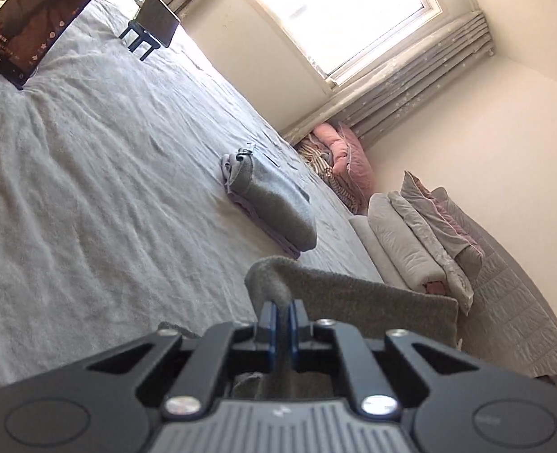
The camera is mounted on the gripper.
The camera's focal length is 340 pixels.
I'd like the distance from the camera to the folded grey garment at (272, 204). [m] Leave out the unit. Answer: 0.53
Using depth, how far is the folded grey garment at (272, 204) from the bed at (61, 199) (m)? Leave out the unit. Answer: 0.36
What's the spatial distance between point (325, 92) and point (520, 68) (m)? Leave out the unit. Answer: 1.89
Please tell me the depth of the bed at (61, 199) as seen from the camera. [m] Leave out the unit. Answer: 0.21
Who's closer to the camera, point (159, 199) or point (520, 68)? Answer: point (159, 199)
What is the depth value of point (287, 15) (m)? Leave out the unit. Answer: 2.30
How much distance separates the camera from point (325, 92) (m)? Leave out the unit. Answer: 2.63
